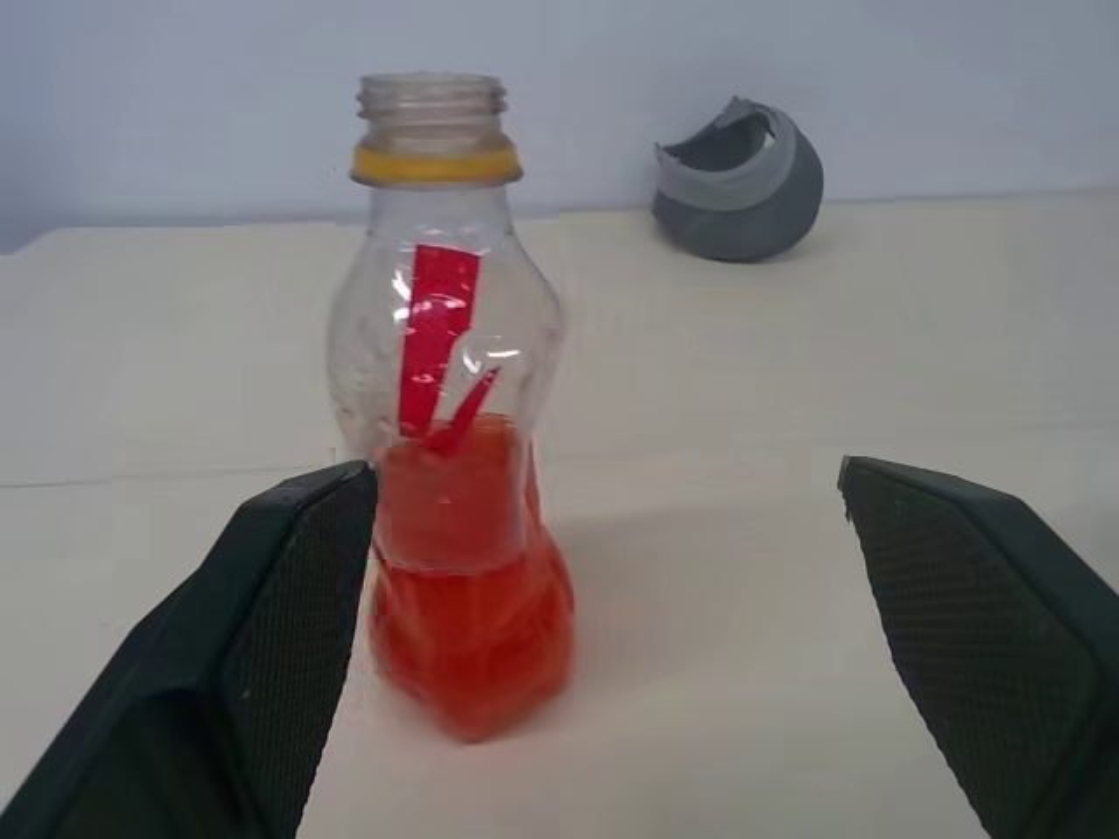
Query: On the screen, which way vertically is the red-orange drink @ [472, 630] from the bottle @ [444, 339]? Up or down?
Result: Down
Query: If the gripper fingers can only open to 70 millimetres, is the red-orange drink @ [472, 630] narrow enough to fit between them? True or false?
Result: True
